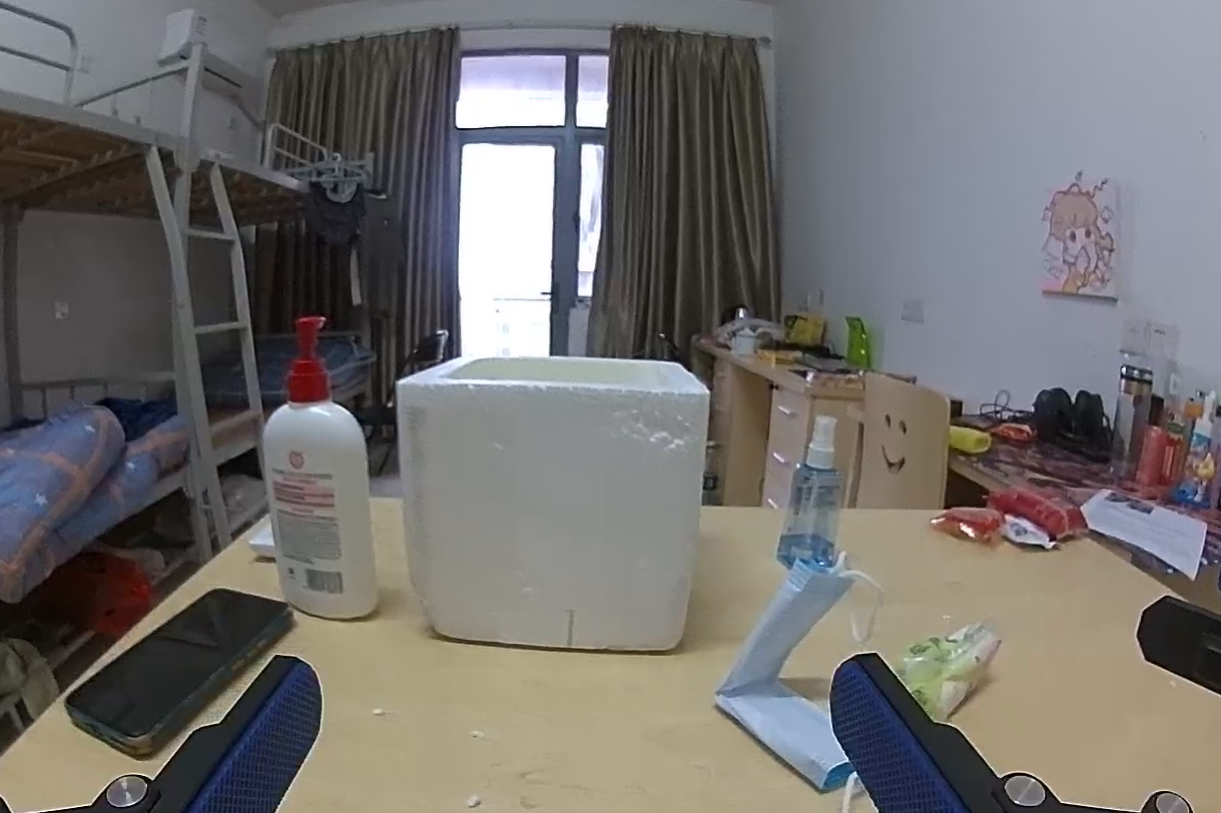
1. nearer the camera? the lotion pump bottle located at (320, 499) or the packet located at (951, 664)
The packet.
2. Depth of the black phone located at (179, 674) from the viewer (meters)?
~0.283 meters.
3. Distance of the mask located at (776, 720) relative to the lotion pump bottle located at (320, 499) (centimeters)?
~28.8 centimeters.
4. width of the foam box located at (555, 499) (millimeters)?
~167 millimeters.
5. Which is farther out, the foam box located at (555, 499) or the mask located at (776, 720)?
The foam box.
